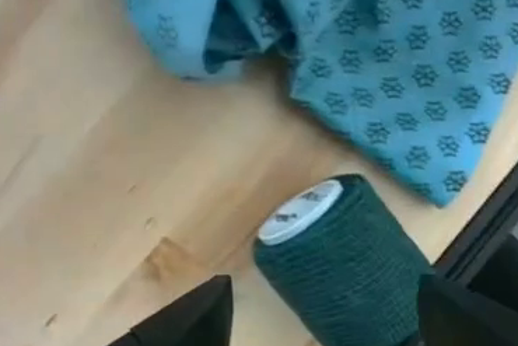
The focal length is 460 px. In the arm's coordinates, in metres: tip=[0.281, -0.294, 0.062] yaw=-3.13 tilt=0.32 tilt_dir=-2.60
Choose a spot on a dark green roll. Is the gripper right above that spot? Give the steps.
Dark green roll: pixel (343, 264)
Going straight down, the gripper lands at: (290, 252)
Offset right in the image ≈ 0.016 m
Offset up in the image ≈ -0.003 m
Image right, in the arm's axes = (cos(yaw), sin(yaw)) = (cos(-3.13), sin(-3.13)) = (-1.000, -0.012)
Image up, in the arm's axes = (-sin(yaw), cos(yaw)) = (0.012, -1.000)
Move = offset right × image right + offset up × image up = 0.016 × (-1.000, -0.012) + (-0.003) × (0.012, -1.000) = (-0.016, 0.003) m
New position = tip + move = (0.281, -0.294) + (-0.016, 0.003) = (0.265, -0.291) m
Length of the move = √((-0.016)² + 0.003²) = 0.016 m
Lined up (within 0.02 m)? 0.016 < 0.02, so yes
